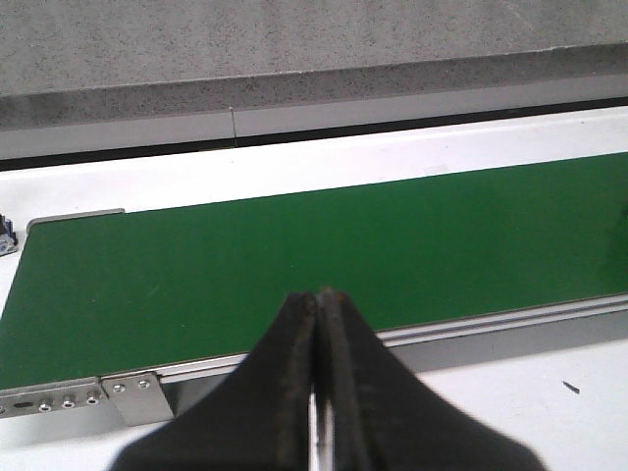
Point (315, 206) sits 0.415 m from the camera.
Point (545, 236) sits 0.386 m from the camera.
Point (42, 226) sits 0.400 m from the camera.
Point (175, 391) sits 0.369 m from the camera.
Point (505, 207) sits 0.410 m from the camera.
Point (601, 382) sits 0.374 m from the camera.
